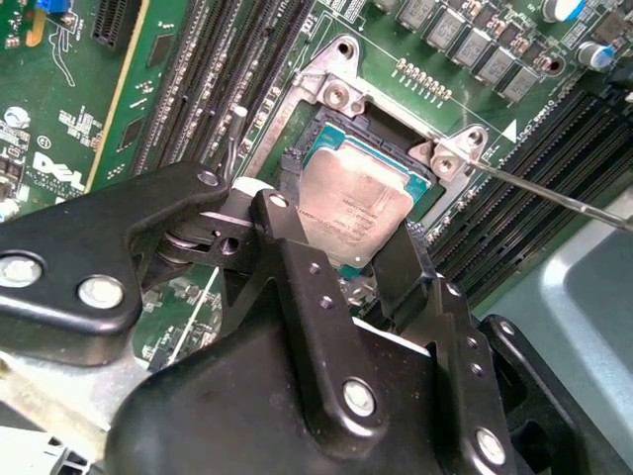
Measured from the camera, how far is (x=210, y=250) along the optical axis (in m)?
0.104

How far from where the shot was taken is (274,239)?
92 mm

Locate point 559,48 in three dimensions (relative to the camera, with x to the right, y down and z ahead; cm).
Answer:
(7.9, -6.0, 12.5)

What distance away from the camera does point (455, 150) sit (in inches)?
5.50

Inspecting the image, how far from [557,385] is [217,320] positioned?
0.149m

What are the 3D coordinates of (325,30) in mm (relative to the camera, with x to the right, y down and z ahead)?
(4, -66, 125)

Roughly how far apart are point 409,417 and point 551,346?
106 mm

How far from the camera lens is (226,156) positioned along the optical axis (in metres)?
0.146

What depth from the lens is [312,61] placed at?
130 mm

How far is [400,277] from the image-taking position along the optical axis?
0.444ft

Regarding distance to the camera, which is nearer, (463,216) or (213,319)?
(463,216)

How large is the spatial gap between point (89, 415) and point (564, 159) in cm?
15.9

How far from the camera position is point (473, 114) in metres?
0.137

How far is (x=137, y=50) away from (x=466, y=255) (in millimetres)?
140

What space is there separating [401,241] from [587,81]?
0.080 metres

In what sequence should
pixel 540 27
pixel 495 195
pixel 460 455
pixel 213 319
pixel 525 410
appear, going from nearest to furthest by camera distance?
pixel 460 455
pixel 525 410
pixel 540 27
pixel 495 195
pixel 213 319

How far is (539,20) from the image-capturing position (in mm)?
121

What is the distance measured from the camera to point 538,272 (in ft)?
0.555

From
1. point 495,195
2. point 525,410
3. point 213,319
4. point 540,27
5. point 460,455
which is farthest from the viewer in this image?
point 213,319

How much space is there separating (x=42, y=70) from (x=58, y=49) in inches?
0.42

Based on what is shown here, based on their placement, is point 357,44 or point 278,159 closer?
point 357,44

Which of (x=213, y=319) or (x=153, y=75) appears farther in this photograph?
(x=213, y=319)

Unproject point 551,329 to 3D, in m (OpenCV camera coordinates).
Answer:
(0.093, 0.037, 0.153)
